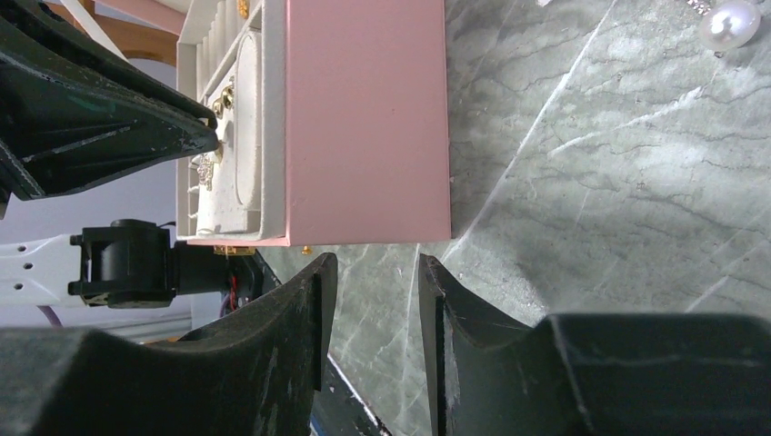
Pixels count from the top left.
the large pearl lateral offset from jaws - right 0.088 m
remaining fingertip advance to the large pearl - 0.015 m
